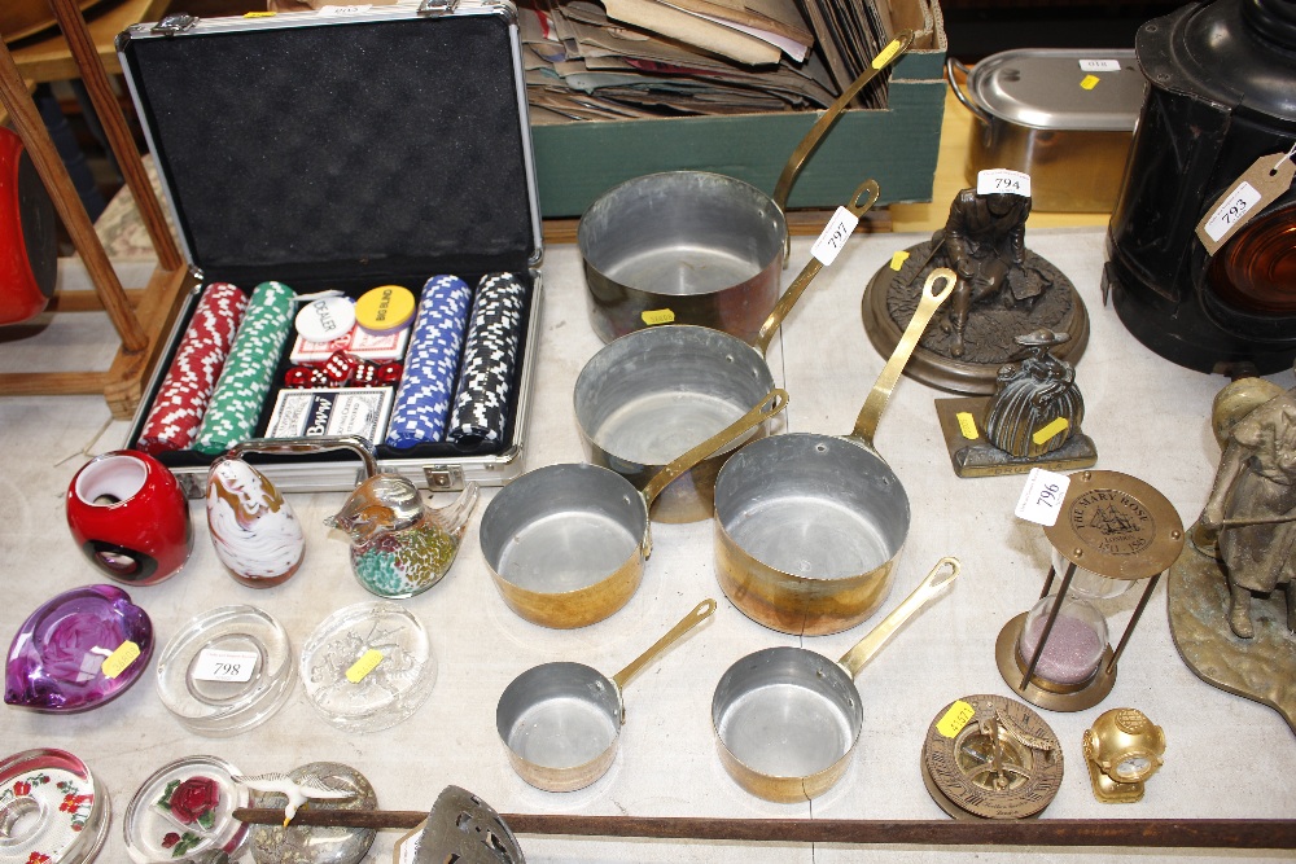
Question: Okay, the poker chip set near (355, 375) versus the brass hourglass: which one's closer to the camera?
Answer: the brass hourglass

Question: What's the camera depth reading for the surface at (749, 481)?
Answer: 45.2 inches

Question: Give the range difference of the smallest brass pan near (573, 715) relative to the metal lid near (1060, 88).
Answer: -10.9 inches

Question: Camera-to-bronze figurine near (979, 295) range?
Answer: 47.5 inches

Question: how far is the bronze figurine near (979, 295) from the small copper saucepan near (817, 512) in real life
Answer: 8.2 inches

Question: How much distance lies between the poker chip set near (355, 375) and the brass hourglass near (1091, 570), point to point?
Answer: 23.1 inches

